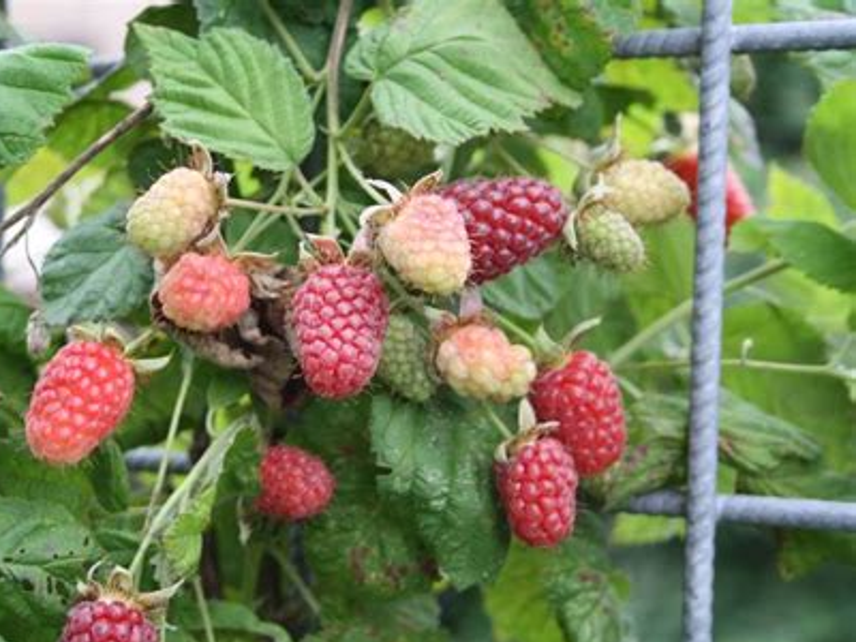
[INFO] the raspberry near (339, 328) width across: 0.8 inches.
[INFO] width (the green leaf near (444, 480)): 1.0 inches.
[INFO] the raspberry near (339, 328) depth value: 23.2 inches.
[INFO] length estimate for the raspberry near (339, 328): 1.1 inches.
